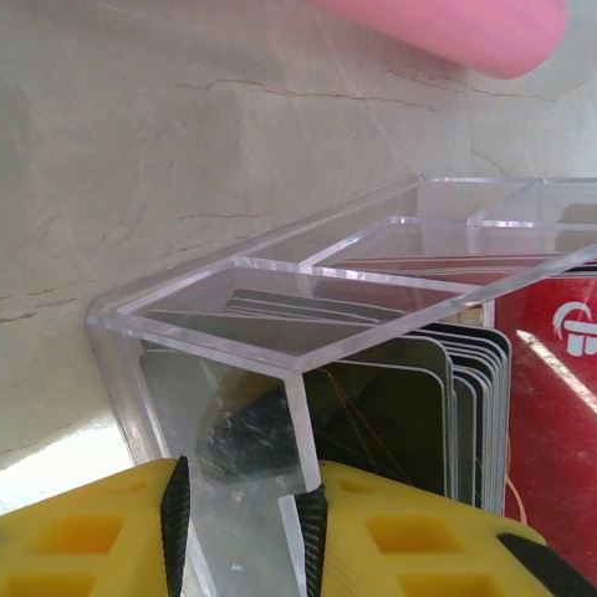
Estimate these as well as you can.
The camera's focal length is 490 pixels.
Operator: Move the end effector until it points at the red card located at 573,328 — how far in each direction, sideways and vertical? Measure in cm.
Robot: 5.6cm to the right, then 3.2cm up
Operator: What's the z-distance of the red card located at 573,328 from the camera? Measure in cm.
Robot: 8.1cm
